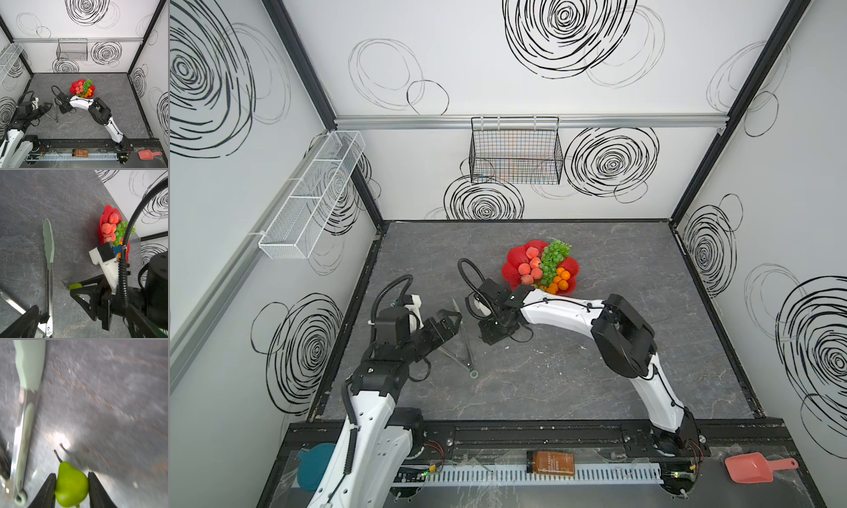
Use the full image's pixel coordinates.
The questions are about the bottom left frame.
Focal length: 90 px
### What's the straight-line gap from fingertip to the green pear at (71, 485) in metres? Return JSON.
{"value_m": 0.020}

